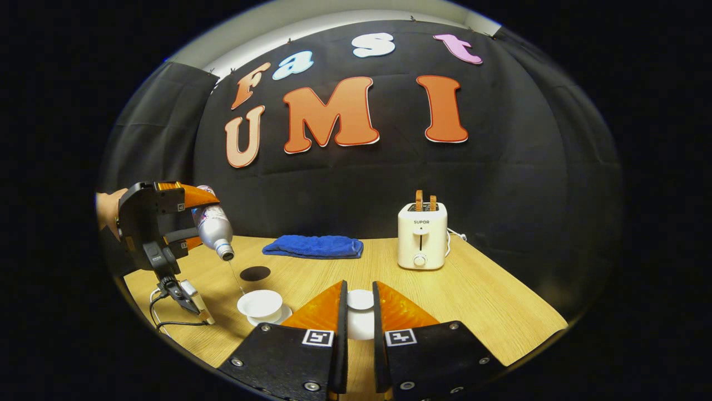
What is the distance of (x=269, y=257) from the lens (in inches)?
21.92

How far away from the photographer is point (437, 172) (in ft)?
1.762

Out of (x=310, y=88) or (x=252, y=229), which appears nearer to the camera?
(x=310, y=88)

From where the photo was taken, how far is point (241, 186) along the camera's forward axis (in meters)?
0.752

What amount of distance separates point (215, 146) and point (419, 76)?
1.155 meters

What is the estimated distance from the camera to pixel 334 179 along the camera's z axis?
2.099 ft

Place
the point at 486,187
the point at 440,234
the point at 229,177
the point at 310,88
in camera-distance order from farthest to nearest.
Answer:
the point at 229,177 → the point at 310,88 → the point at 486,187 → the point at 440,234

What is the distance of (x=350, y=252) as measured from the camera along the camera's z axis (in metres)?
0.532

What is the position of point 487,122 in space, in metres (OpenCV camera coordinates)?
(0.439, -0.317, 0.418)

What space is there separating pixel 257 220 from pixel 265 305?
656 mm

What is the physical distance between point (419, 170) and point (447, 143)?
0.142 meters

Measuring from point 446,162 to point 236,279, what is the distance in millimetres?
763

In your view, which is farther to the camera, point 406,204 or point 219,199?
point 219,199

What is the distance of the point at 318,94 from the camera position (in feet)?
1.889

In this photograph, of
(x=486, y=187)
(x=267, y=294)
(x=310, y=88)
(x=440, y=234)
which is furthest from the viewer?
(x=310, y=88)

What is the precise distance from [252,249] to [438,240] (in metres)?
0.689

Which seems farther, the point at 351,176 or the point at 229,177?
the point at 229,177

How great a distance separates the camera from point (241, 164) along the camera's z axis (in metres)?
0.735

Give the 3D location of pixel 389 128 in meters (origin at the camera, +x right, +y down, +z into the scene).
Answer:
(0.106, -0.291, 0.537)

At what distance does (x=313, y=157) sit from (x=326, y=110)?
21.5 cm

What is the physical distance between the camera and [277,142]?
2.172 ft

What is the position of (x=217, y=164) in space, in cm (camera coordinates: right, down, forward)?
(-82.5, -27.3, 78.3)

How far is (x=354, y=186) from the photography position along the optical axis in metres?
0.630
